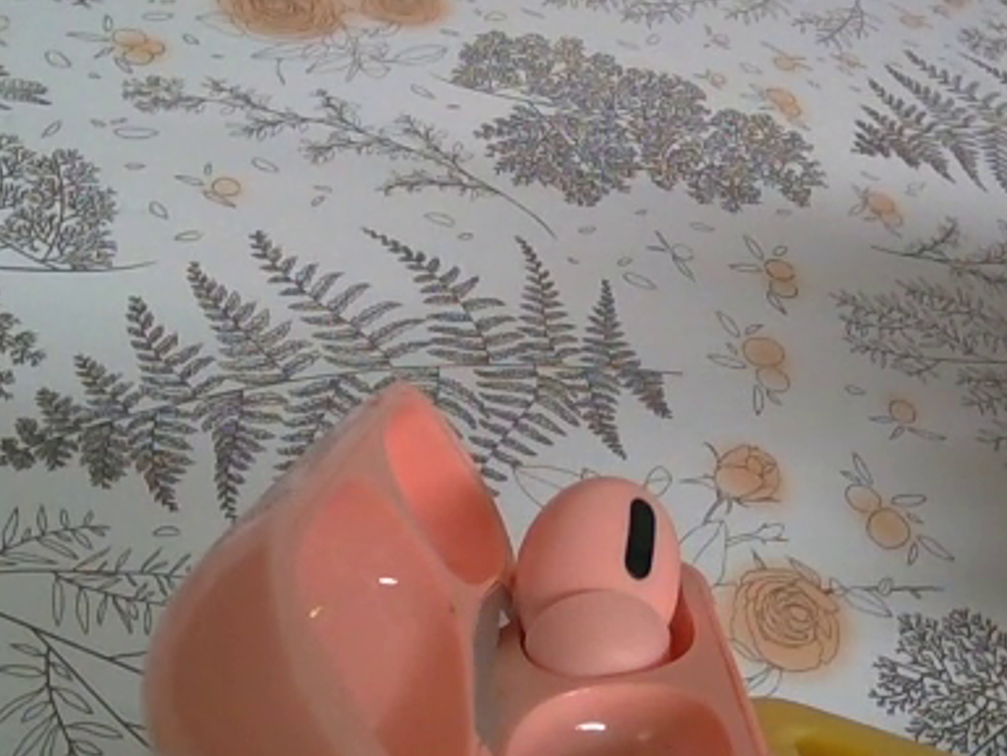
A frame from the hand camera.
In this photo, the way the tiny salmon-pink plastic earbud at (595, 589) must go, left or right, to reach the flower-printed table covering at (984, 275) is right.
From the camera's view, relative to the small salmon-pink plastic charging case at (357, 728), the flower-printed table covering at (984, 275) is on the right.
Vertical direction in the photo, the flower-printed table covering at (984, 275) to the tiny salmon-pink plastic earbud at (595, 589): down.
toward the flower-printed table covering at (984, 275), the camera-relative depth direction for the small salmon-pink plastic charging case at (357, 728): farther
